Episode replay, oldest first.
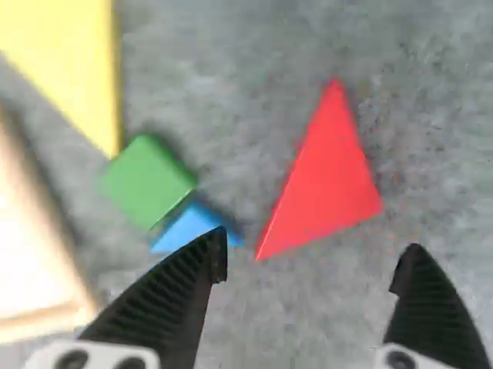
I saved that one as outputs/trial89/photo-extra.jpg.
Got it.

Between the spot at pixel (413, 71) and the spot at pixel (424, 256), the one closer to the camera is the spot at pixel (424, 256).
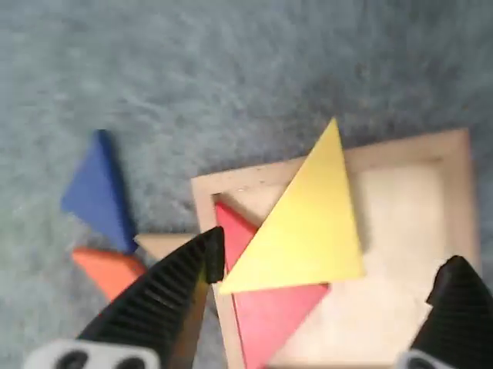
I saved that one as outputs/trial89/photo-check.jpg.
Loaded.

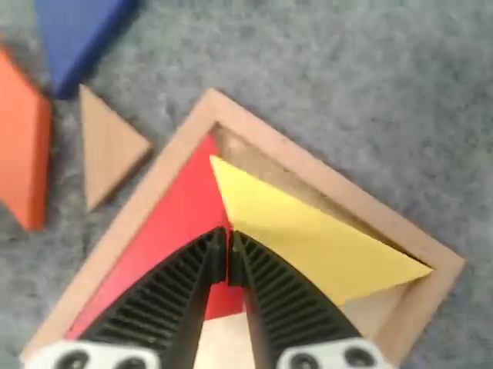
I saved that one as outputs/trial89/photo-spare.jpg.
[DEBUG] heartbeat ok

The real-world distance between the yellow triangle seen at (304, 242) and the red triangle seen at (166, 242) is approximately 5.3 cm.
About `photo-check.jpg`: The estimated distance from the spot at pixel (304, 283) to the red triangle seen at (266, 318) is 3.0 cm.
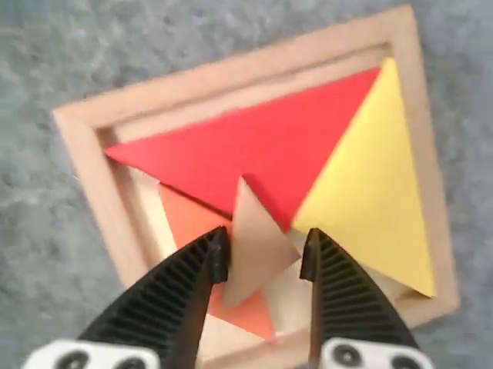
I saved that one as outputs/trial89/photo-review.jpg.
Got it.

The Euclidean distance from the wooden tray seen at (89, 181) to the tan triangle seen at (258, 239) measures 6.1 cm.
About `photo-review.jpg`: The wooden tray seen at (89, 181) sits 11.8 cm from the camera.
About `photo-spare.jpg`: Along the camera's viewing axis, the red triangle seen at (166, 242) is 13.1 cm out.
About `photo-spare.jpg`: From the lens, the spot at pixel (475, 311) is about 14.7 cm away.
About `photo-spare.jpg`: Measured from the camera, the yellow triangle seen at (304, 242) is 13.3 cm away.
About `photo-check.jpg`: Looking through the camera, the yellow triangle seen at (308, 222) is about 15.6 cm away.
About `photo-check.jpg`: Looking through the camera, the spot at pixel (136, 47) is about 17.2 cm away.
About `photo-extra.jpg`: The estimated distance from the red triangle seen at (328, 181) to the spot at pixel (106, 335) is 11.9 cm.
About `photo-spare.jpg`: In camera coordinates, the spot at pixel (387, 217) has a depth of 13.5 cm.
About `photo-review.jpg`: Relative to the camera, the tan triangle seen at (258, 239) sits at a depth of 12.3 cm.
